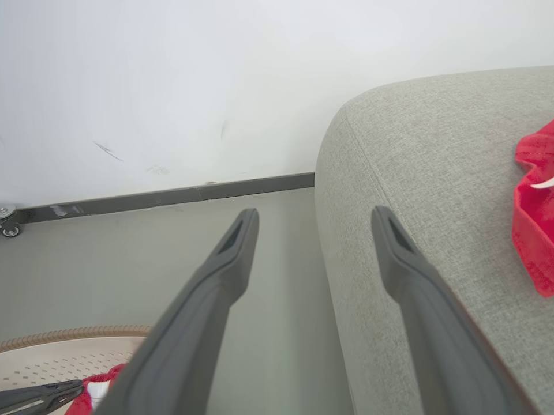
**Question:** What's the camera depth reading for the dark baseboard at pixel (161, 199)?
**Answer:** about 78.0 centimetres

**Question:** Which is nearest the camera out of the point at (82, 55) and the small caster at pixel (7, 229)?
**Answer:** the point at (82, 55)

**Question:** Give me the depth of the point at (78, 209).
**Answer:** about 79.0 centimetres

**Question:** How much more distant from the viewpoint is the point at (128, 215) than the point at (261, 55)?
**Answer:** about 22.1 centimetres

